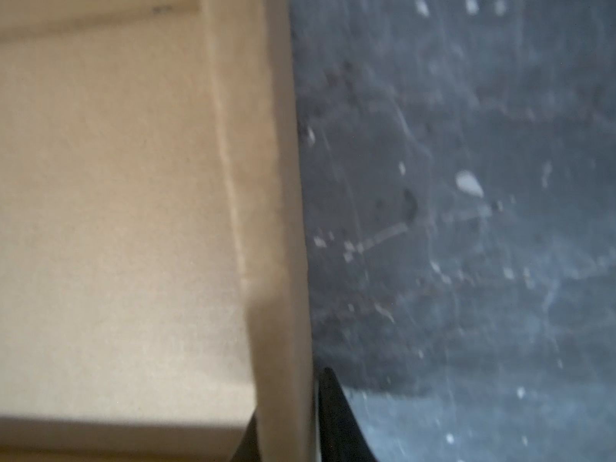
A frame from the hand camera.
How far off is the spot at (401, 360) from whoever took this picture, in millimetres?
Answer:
~97 mm.
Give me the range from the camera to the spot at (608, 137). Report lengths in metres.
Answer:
~0.078 m.
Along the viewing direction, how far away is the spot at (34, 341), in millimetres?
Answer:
~101 mm.
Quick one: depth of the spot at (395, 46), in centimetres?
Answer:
~7.8 cm.
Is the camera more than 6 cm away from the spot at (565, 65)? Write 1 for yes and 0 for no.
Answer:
1
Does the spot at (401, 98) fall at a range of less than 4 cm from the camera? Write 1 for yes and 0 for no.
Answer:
0
